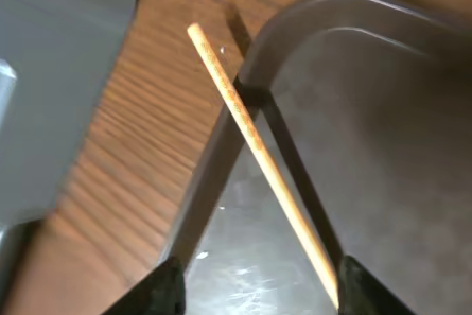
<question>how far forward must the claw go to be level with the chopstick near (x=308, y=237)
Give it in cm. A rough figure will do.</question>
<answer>Approximately 7 cm.</answer>
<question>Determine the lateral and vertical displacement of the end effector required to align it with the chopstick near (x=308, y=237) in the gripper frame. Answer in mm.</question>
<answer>It's 25 mm right and 36 mm down in the gripper's frame.</answer>
